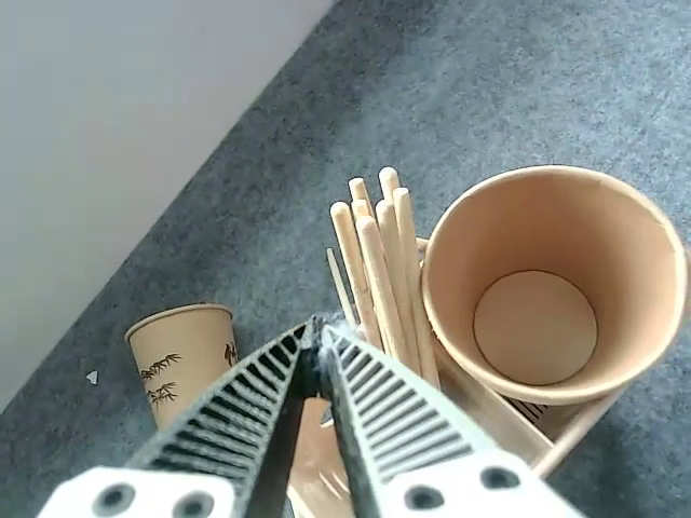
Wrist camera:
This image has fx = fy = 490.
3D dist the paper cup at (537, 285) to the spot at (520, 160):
17 cm
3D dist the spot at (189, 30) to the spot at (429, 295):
33 cm
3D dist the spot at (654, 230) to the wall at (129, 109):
37 cm
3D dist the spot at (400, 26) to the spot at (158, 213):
28 cm
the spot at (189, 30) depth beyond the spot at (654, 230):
24 cm
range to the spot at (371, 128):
42 cm
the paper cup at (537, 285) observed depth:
23 cm
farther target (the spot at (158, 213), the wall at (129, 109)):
The spot at (158, 213)
